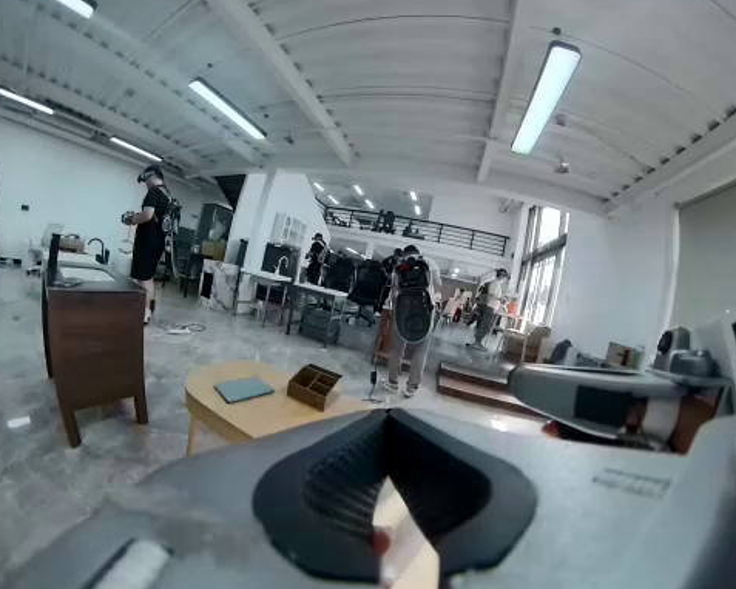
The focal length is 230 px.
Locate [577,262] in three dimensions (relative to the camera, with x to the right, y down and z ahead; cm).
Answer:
(334.7, -51.3, 290.2)

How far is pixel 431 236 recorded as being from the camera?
16.837 ft

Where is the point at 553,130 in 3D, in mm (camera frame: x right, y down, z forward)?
(1709, -1561, 1528)

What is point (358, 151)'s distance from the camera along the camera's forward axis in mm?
3136

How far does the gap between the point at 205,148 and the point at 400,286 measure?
4728 mm

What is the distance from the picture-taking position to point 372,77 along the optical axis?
5.510ft

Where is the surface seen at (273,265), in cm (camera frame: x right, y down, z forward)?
(-161.0, -48.4, 385.4)

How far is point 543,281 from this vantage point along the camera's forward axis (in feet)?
13.978

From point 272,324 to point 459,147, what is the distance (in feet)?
12.029

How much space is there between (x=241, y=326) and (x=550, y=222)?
6.314 metres

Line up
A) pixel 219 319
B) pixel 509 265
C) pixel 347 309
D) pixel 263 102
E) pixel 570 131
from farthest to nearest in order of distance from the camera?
pixel 509 265, pixel 347 309, pixel 219 319, pixel 263 102, pixel 570 131

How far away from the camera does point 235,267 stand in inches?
146.59

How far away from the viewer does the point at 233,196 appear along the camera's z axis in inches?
177.30

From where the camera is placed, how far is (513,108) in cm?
151.7

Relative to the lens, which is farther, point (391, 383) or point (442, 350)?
point (442, 350)

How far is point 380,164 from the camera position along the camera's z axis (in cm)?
313.0

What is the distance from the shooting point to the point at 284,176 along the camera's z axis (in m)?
4.087

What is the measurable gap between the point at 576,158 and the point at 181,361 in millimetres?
4345

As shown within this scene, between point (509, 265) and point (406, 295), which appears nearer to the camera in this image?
point (406, 295)

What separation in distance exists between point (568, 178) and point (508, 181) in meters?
0.775

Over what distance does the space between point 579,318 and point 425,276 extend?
2669 millimetres

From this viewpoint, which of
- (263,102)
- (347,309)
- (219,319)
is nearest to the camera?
(263,102)

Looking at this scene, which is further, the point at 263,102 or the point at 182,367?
the point at 263,102
